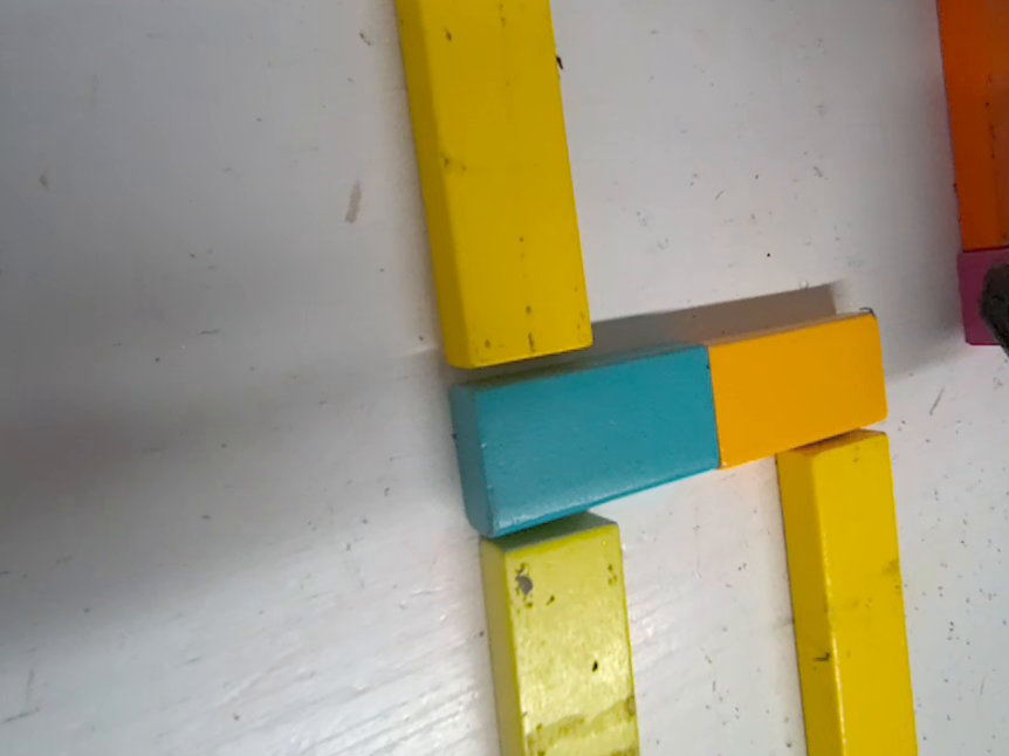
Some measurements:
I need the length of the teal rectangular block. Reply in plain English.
My estimate is 6.1 cm.
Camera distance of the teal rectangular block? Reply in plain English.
Around 17.1 cm.
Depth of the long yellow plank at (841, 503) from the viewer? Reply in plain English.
Estimated at 21.2 cm.
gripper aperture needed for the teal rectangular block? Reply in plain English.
Just about 2.9 cm.
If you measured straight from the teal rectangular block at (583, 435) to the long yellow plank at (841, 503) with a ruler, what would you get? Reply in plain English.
8.2 cm or so.
